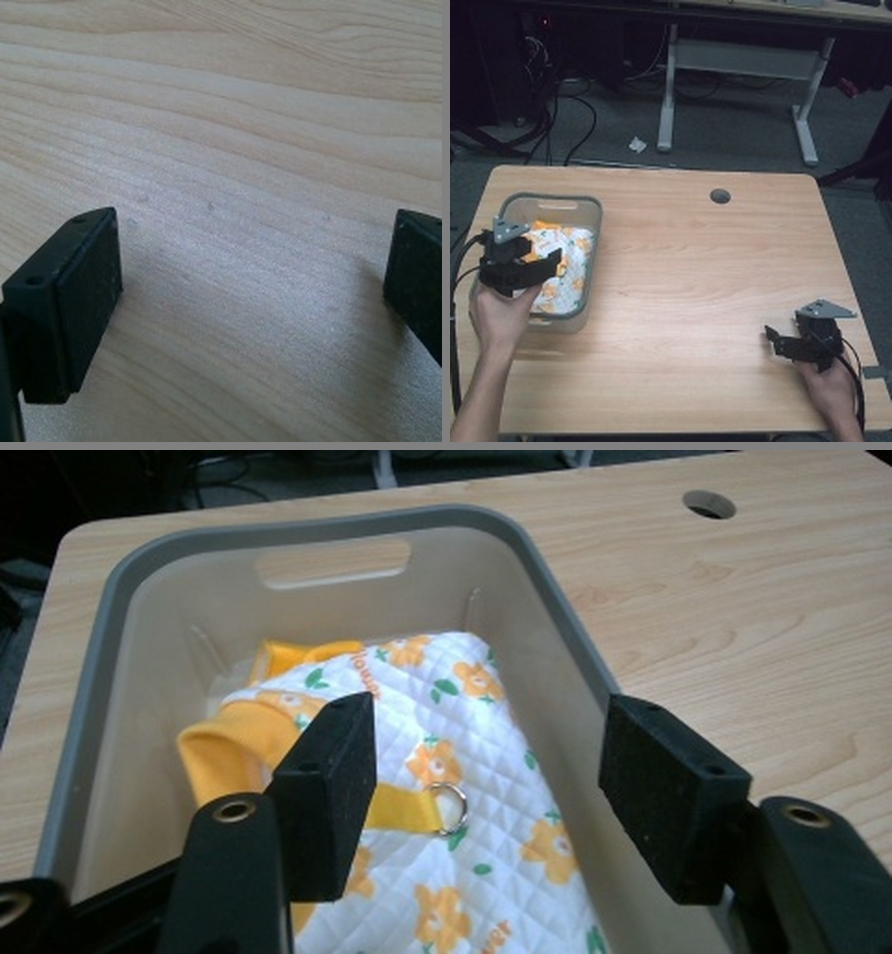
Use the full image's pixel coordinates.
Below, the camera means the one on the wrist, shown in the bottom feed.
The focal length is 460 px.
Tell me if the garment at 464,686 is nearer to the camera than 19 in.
Yes.
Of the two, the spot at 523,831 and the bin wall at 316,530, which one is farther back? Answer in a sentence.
Depth comparison of the spot at 523,831 and the bin wall at 316,530: the farther is the bin wall at 316,530.
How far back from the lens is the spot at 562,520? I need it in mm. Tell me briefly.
The depth of the spot at 562,520 is 397 mm.
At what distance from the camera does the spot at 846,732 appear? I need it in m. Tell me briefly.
The spot at 846,732 sits 0.282 m from the camera.
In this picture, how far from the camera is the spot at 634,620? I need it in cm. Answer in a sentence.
In this image, the depth of the spot at 634,620 is roughly 32.9 cm.
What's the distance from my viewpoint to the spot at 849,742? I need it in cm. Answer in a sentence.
From where the picture was taken, the spot at 849,742 is about 27.7 cm away.
